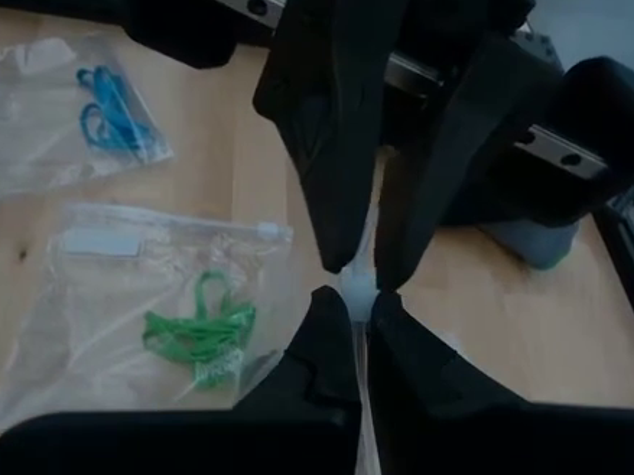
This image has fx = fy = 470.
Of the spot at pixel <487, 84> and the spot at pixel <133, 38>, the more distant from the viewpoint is the spot at pixel <133, 38>.
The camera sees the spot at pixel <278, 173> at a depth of 38.3 centimetres.
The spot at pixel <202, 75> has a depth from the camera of 41.7 centimetres.
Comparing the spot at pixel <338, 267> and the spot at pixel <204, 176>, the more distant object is the spot at pixel <204, 176>.
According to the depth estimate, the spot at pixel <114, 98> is 37.2 centimetres from the camera.
